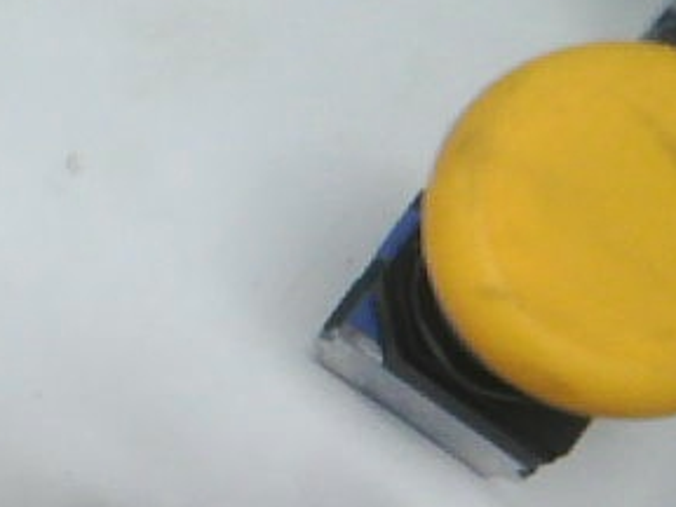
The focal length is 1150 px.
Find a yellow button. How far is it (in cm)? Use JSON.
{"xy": [625, 219], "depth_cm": 11.1}
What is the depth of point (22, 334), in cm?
18.4
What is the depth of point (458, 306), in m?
0.112
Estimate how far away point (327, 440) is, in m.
0.182
